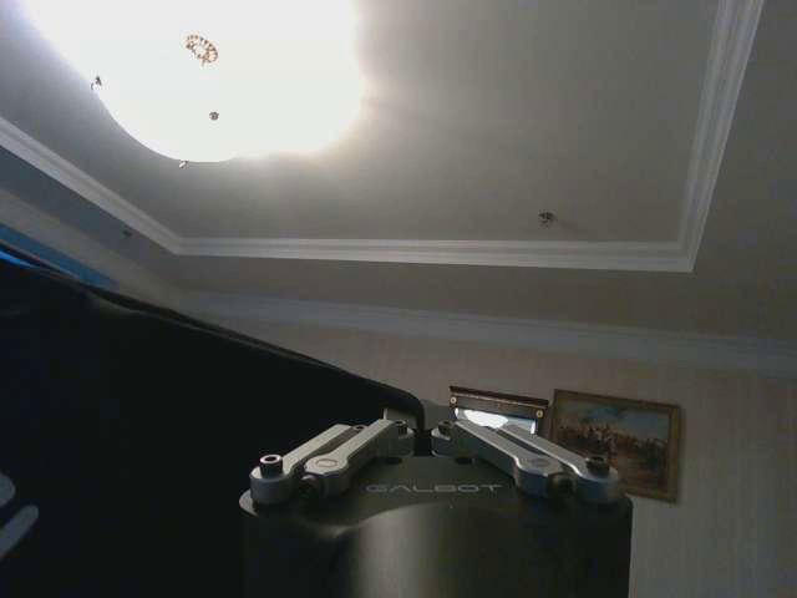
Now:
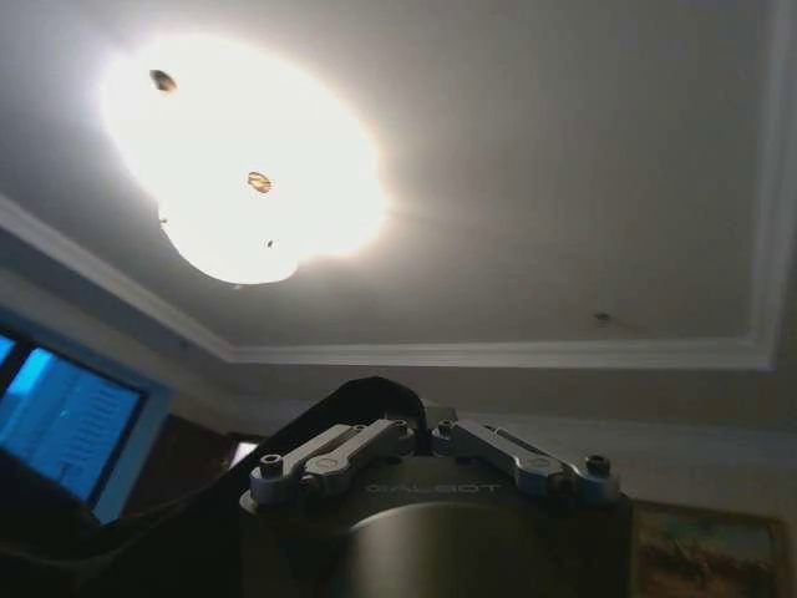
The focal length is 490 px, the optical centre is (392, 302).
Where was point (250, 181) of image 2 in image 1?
[191, 46]
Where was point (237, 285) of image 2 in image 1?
[181, 165]
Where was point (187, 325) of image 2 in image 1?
[130, 213]
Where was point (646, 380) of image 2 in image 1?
[582, 281]
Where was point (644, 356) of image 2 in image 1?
[582, 258]
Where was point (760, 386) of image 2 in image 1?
[681, 289]
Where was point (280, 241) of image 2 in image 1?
[226, 113]
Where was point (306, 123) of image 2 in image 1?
out of view
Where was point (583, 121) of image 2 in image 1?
out of view
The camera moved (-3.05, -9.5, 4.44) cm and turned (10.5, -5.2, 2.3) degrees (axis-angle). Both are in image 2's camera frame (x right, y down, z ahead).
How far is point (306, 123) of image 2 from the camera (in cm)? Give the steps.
Same point in image 1: out of view, so can't triangulate
Estimated depth ≈ 180.4 cm
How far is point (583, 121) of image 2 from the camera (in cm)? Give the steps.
Same point in image 1: out of view, so can't triangulate
Estimated depth ≈ 153.5 cm
